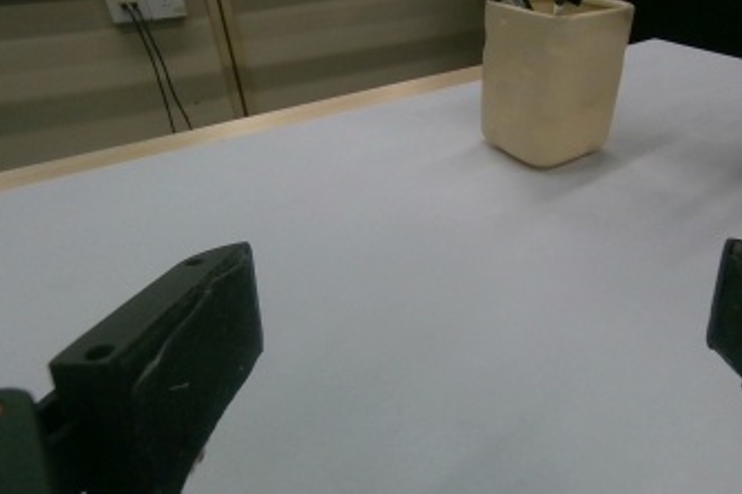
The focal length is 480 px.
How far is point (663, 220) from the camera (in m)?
0.304
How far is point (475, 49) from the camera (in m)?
1.937
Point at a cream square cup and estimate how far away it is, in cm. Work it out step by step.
Location: (554, 56)
Endpoints: (551, 165), (559, 17)
Apparent span = sqrt((559 - 551)^2 + (165 - 17)^2) = 148 px
Physical span ≈ 10.1 cm
Depth = focal length * physical span / apparent span = 480 * 10.1 / 148 = 32.8 cm
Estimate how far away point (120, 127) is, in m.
1.268
